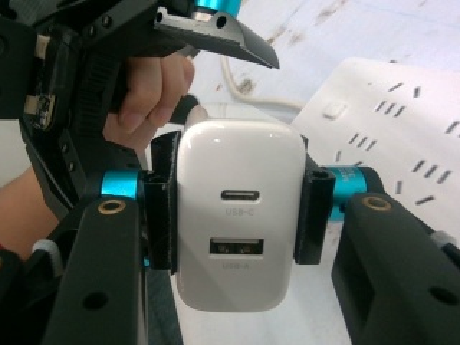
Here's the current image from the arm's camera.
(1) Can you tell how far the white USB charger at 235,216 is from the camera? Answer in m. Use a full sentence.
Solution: The camera sees the white USB charger at 235,216 at a depth of 0.089 m.
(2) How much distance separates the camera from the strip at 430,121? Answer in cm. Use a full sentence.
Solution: The estimated depth of the strip at 430,121 from the camera is 16.6 cm.
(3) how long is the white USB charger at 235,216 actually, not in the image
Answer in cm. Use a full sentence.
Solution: The estimated length of the white USB charger at 235,216 is 5.9 cm.
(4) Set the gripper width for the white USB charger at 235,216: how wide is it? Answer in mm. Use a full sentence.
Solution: Edge to edge, the white USB charger at 235,216 spans 34 mm.
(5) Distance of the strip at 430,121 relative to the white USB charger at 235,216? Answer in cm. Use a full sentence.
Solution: The strip at 430,121 lies at a distance from the white USB charger at 235,216 of about 14.2 cm.
